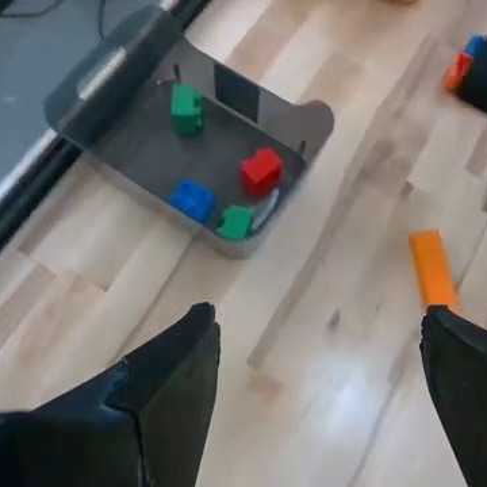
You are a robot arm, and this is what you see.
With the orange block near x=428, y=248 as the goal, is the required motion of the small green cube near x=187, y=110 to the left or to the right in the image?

right

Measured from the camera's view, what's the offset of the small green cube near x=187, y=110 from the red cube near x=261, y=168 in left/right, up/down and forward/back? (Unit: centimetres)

6.6 centimeters to the left, 5.3 centimeters up, 1.0 centimeters forward

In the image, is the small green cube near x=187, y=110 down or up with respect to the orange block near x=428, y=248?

up

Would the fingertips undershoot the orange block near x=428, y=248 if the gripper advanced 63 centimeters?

no

